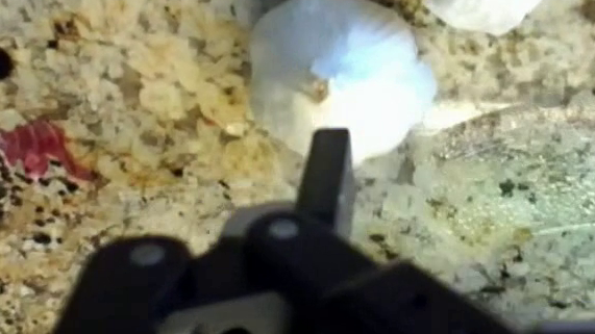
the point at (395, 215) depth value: 31.1 cm
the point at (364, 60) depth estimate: 23.5 cm
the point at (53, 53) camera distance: 30.0 cm
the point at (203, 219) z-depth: 33.2 cm
